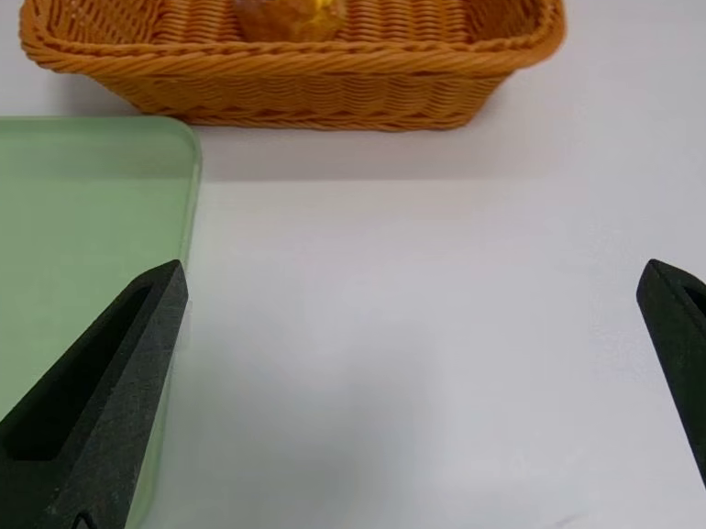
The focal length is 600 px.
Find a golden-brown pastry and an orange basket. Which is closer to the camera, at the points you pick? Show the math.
Golden-brown pastry: at (291, 2), depth ≈ 38.8 cm
Orange basket: at (446, 29), depth ≈ 43.8 cm
Compare the depths: 38.8 < 43.8
Answer: golden-brown pastry
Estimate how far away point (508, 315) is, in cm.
33.8
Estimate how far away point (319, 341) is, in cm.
33.1
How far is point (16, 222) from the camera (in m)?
0.364
